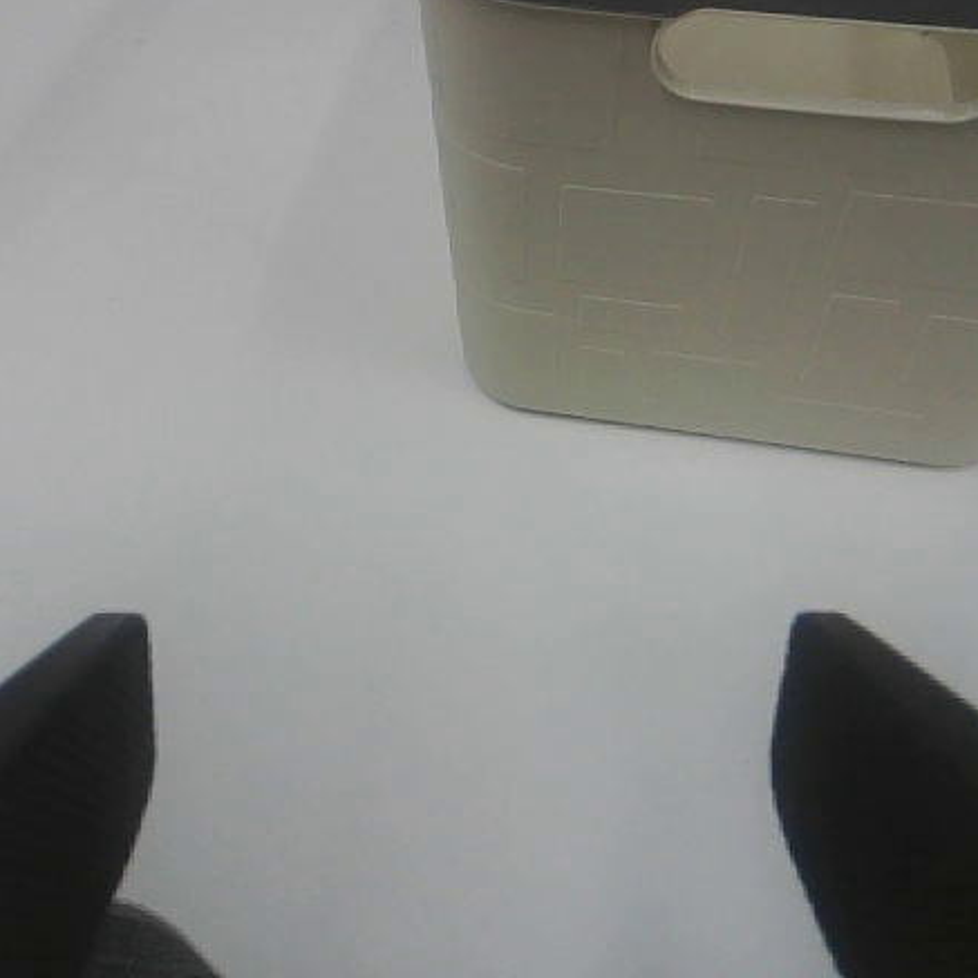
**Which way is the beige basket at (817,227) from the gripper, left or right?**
right

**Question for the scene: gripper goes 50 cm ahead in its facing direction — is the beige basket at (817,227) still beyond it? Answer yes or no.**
no

